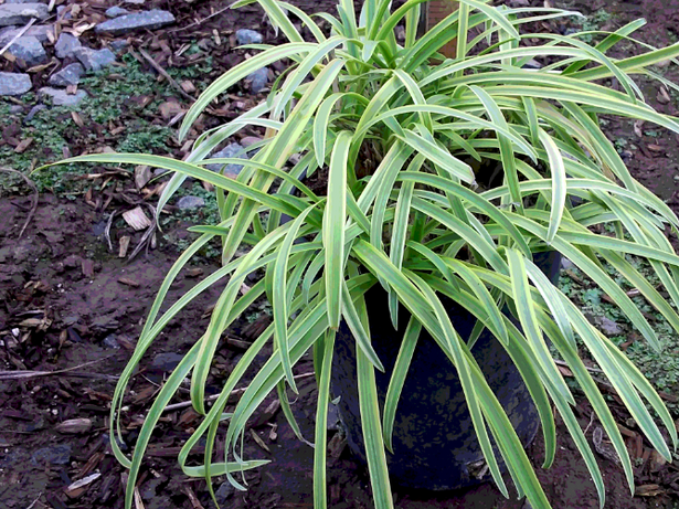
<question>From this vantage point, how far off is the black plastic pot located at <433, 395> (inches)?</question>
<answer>31.2 inches</answer>
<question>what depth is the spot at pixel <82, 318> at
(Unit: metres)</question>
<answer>0.973 metres</answer>
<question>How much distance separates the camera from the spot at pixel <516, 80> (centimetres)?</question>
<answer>79.4 centimetres</answer>
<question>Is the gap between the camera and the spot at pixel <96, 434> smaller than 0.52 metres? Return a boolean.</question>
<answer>false</answer>
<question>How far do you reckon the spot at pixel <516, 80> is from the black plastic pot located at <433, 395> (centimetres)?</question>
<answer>22.1 centimetres</answer>
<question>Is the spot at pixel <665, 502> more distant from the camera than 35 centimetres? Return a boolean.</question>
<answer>true</answer>
